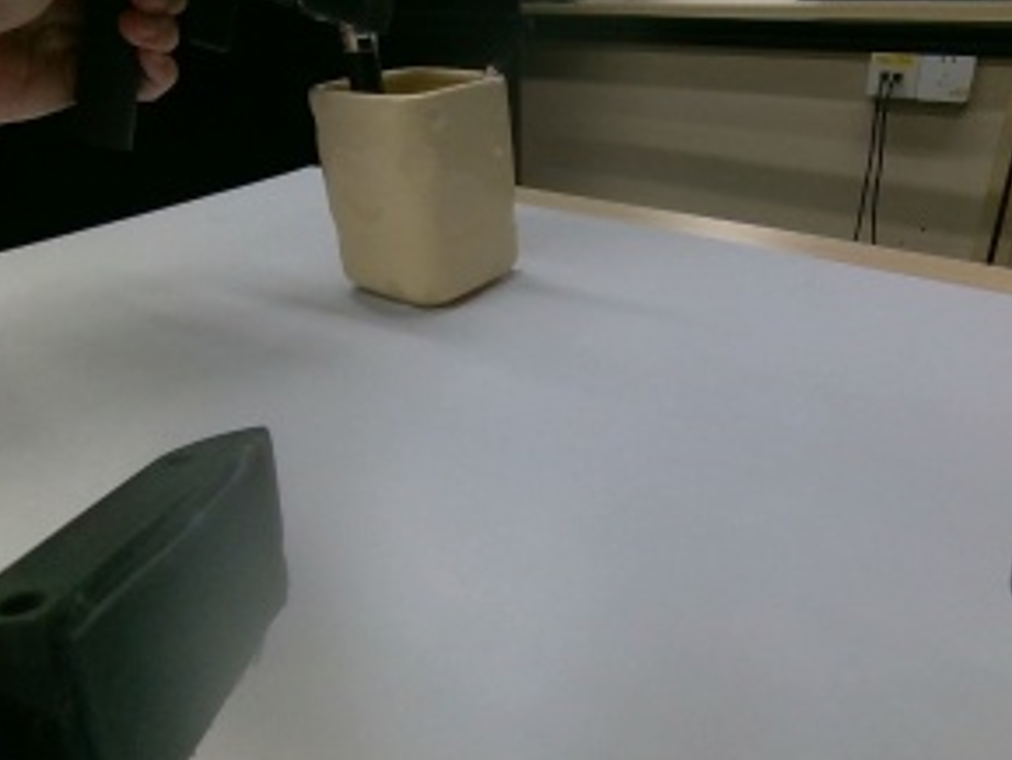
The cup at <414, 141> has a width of 0.10 metres.
